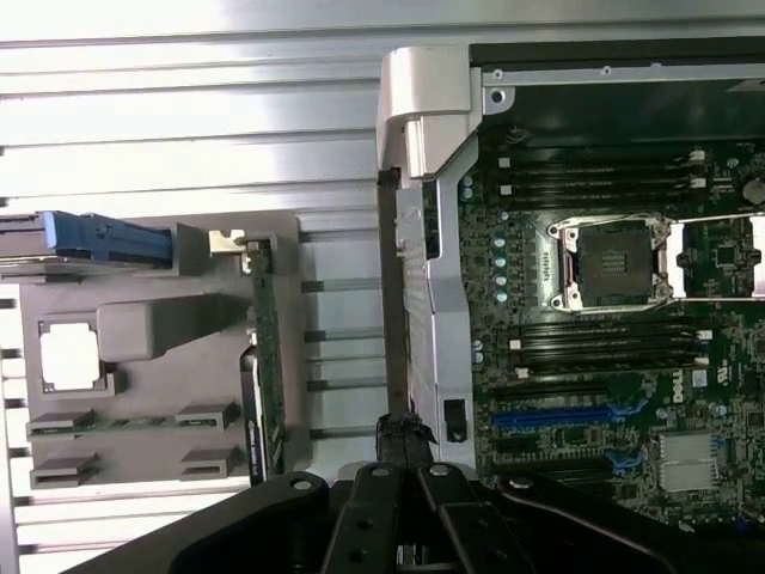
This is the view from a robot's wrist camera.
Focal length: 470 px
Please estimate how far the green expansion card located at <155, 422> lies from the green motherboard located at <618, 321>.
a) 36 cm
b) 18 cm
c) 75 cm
a
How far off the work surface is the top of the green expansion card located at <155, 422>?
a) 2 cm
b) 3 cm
b
